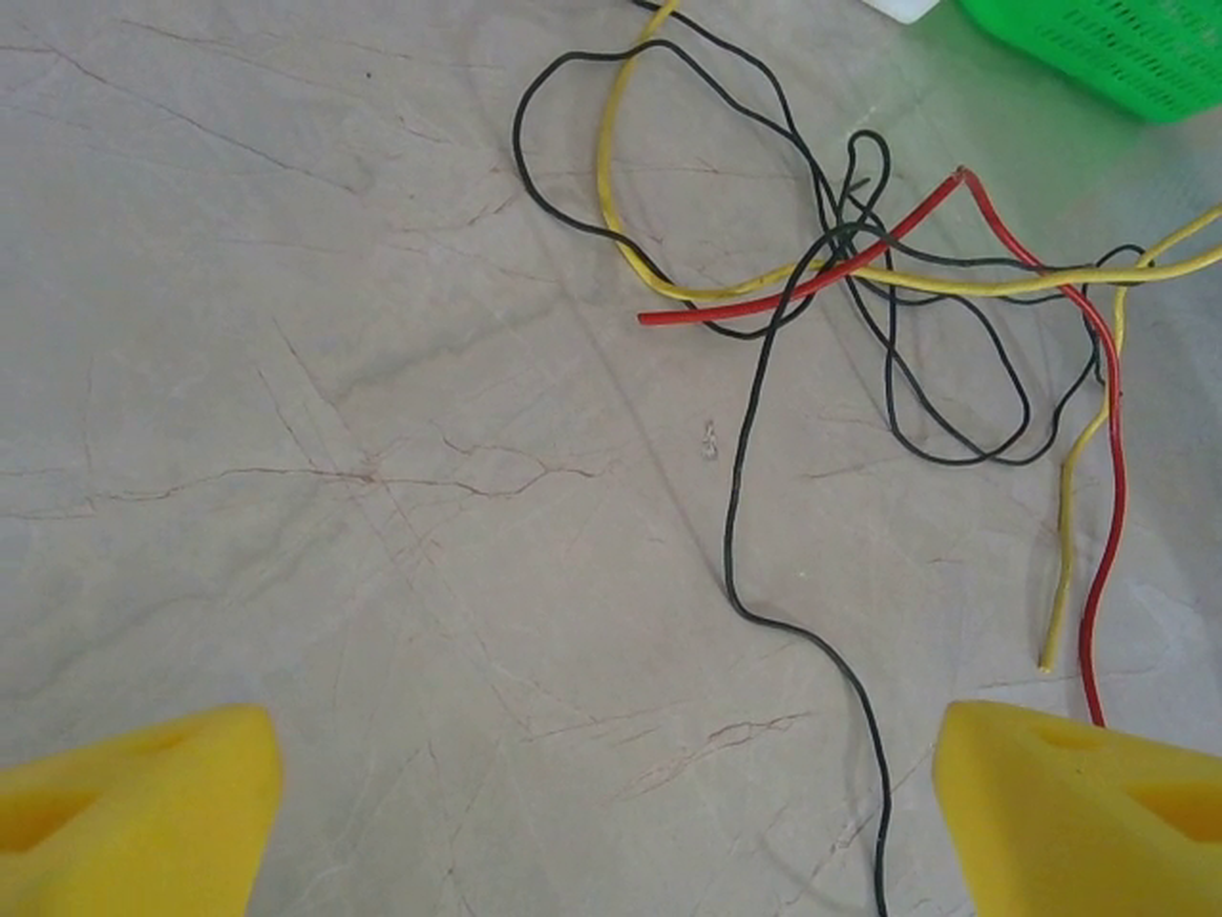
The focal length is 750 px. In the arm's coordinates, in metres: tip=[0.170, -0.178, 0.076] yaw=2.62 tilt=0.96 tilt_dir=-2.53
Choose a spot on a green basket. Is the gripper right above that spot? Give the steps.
Green basket: at (1142, 52)
Going straight down, the gripper lands at: (441, 752)
Error right in the picture ≈ 0.306 m
Error up in the picture ≈ 0.310 m
Picture right, in the arm's axes = (cos(yaw), sin(yaw)) = (cos(2.62), sin(2.62)) = (-0.867, 0.498)
Picture up, in the arm's axes = (-sin(yaw), cos(yaw)) = (-0.498, -0.867)
Move = error right × picture right + error up × picture up = 0.306 × (-0.867, 0.498) + 0.310 × (-0.498, -0.867) = (-0.420, -0.116) m
Goal = tip + move = (0.170, -0.178) + (-0.420, -0.116) = (-0.250, -0.294) m
Length of the move = √((-0.420)² + (-0.116)²) = 0.436 m
Lined up (within 0.02 m)? 0.436 ≥ 0.02, so no
